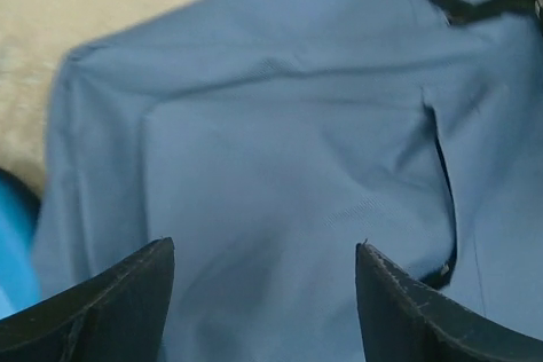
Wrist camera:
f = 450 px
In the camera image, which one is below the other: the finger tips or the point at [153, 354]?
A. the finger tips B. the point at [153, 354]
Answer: B
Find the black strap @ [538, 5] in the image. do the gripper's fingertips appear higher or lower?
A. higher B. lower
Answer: B
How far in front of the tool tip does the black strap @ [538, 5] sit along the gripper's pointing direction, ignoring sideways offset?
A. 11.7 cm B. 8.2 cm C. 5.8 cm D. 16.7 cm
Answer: D
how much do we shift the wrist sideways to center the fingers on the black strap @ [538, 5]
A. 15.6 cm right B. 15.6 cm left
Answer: A
